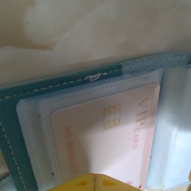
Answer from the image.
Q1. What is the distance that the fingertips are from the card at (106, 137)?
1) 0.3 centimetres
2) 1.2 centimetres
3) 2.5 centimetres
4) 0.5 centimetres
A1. 3

